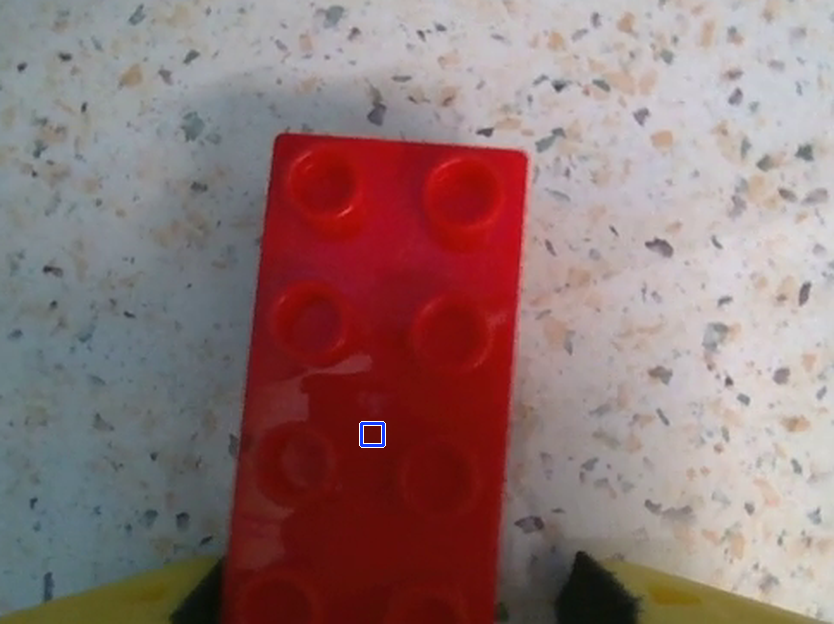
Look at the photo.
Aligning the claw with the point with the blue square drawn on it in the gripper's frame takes 4 mm left and 29 mm up.
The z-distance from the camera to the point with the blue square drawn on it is 77 mm.
